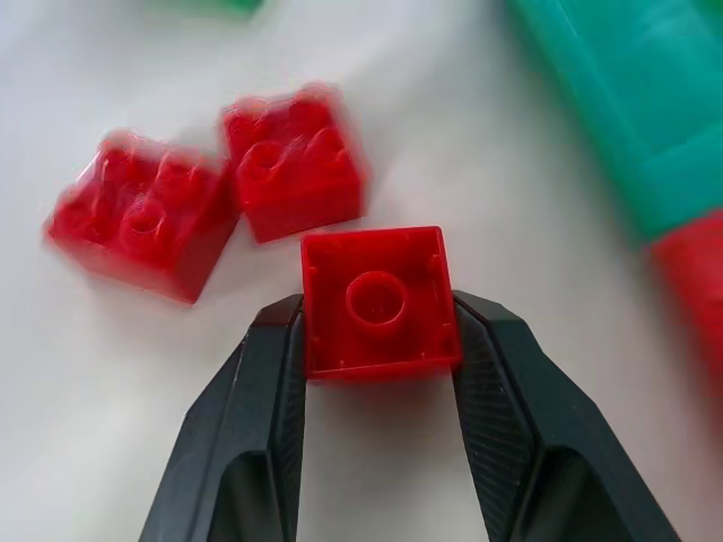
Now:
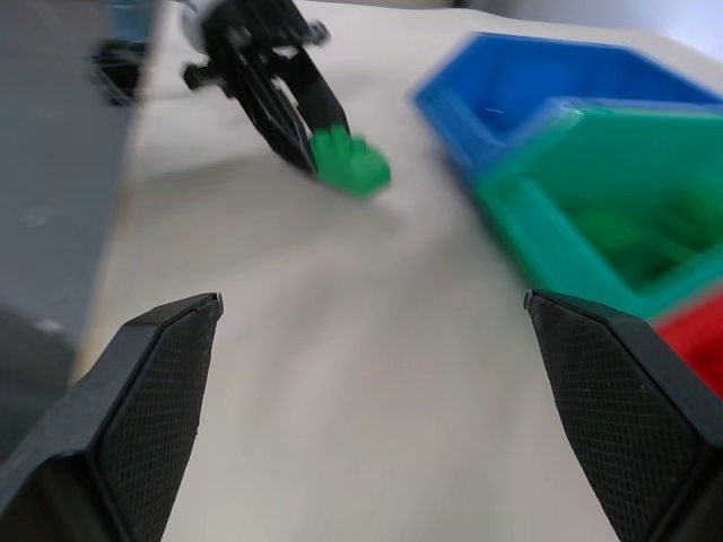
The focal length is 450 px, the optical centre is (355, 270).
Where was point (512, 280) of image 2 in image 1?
[513, 111]
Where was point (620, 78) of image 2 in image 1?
out of view
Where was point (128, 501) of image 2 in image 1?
on the gripper
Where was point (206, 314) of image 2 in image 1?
on the gripper
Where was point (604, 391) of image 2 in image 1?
on the gripper
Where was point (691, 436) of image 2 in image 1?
on the gripper
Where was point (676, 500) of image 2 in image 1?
on the gripper
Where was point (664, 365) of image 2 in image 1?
on the gripper
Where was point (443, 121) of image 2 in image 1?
out of view
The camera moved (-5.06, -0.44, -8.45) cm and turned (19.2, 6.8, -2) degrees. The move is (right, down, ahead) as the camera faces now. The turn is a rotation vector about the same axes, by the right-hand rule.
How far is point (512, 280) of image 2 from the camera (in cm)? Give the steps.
Same point in image 1: (513, 111)
Lens distortion: small
Corrected for the turn = (513, 111) rotated by (-19.2, -6.8, 2) degrees = (450, 275)
Disparity in x = 450 - 512 = -62 px
Pixels from centre = 450 - 355 = 95 px
Depth = (focal length · move right - pixels from centre · move ahead) / disparity = (450 · (-5.06) - 95 · (-8.45)) / (-62) = (-2277 - (-802.75)) / (-62) = -1474.25 / (-62) = 23.8 cm
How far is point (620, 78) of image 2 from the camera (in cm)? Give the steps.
Same point in image 1: out of view, so can't triangulate
Estimated depth ≈ 35.8 cm
